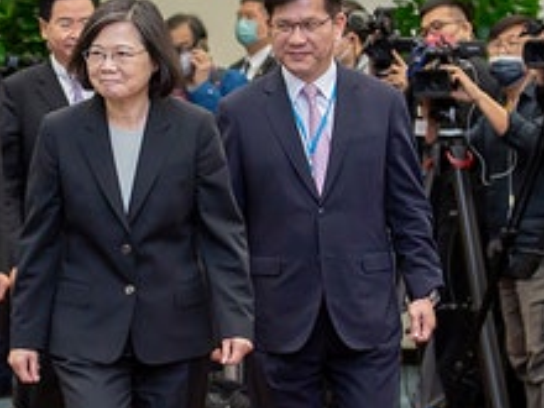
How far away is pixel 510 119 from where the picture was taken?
32.9 ft

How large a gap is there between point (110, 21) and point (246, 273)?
33.2 inches

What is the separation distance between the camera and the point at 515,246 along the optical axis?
379 inches

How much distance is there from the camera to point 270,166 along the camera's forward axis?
764 cm

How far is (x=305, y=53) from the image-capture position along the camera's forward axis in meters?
7.69

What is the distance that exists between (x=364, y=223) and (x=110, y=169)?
0.85 m

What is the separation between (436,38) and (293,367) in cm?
233

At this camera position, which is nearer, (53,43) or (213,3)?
(53,43)

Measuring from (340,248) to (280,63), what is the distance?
2.30ft

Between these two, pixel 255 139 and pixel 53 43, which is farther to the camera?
pixel 53 43

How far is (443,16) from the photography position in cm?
1092

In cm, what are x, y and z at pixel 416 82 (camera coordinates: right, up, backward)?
(53, 45, -918)

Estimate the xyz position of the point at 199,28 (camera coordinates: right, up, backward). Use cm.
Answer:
(-41, 98, -1388)

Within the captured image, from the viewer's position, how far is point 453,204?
1018cm

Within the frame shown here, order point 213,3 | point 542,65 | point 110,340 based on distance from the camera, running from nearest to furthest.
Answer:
point 110,340 → point 542,65 → point 213,3

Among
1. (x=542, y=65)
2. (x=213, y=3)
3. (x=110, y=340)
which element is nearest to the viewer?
(x=110, y=340)

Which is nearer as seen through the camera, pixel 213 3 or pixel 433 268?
pixel 433 268

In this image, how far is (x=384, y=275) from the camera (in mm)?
7614

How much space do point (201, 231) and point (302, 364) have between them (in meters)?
0.55

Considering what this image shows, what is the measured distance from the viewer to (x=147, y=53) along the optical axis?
24.0 feet

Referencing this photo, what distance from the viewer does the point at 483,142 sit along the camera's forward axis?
33.5 ft

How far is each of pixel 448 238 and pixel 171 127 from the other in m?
3.06

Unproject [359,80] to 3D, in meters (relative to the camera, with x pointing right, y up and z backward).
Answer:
(0.27, 0.39, -7.76)
